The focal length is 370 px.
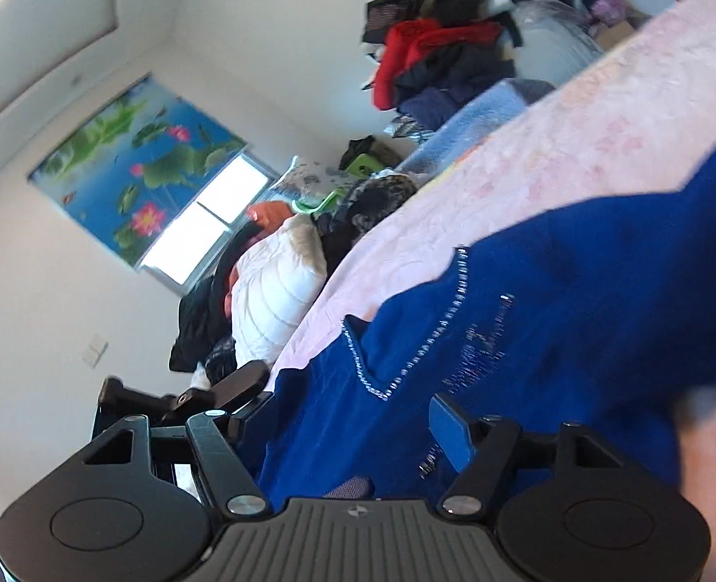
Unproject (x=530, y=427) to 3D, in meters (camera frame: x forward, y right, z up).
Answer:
(0.173, 0.093, -0.072)

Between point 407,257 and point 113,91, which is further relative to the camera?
point 113,91

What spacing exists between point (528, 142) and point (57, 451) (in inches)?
95.08

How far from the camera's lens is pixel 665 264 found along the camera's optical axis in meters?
0.150

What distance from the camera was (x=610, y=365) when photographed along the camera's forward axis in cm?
14.8

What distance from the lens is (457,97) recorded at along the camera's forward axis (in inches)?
50.83

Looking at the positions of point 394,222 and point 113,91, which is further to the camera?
point 113,91

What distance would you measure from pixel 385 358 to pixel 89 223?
7.407 feet

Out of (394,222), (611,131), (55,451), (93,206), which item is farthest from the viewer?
(93,206)

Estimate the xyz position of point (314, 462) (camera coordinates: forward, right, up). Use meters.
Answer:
(0.344, -0.045, -0.174)

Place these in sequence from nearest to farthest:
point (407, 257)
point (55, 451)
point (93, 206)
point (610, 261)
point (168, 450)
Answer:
point (168, 450), point (610, 261), point (407, 257), point (55, 451), point (93, 206)

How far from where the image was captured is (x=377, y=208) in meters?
0.702

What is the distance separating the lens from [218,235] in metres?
2.224

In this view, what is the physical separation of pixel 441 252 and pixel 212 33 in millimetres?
2980

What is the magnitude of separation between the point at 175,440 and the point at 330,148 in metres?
2.966

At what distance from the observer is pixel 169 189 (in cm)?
209.8

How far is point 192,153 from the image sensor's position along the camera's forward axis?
2228mm

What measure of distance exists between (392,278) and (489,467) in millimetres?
424

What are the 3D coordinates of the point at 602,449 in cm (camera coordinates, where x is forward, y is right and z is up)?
(6.7, 5.8, -3.6)

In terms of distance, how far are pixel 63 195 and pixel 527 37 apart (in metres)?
2.675

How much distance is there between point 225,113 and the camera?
7.960 feet

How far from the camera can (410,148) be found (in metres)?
2.435

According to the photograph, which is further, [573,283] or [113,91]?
[113,91]
